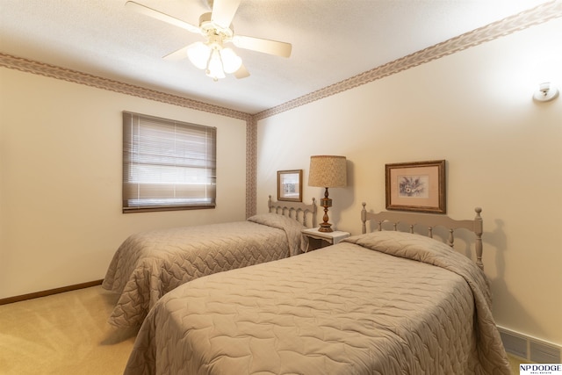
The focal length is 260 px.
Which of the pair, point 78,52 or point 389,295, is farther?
point 78,52

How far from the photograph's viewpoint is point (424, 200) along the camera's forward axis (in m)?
2.29

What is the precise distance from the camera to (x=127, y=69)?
2.76m

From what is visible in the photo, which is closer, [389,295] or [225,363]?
[225,363]

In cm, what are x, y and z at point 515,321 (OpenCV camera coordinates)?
(170, 97, 186)

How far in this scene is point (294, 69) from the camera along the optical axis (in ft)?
8.85

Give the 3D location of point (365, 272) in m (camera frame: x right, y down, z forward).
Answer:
(0.52, 0.53, 1.59)

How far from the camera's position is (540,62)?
69.2 inches

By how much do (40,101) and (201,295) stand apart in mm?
2921

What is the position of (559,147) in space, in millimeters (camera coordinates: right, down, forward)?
(1820, -264, 1674)

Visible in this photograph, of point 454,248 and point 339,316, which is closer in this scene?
point 339,316

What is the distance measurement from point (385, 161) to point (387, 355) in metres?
2.04

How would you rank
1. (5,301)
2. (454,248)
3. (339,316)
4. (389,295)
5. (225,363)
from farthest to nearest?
(5,301) > (454,248) > (389,295) > (339,316) > (225,363)

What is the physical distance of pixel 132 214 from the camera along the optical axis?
10.7 ft

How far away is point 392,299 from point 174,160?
10.5 feet

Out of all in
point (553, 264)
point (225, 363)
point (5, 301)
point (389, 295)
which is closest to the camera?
point (225, 363)

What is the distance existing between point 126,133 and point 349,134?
2.69 meters

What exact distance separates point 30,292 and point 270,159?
3.19 meters

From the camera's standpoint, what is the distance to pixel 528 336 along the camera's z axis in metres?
1.79

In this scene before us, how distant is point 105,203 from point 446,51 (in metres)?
3.85

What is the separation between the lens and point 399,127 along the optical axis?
249 cm

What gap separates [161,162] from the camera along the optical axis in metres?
3.43

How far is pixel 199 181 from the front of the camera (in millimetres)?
3795
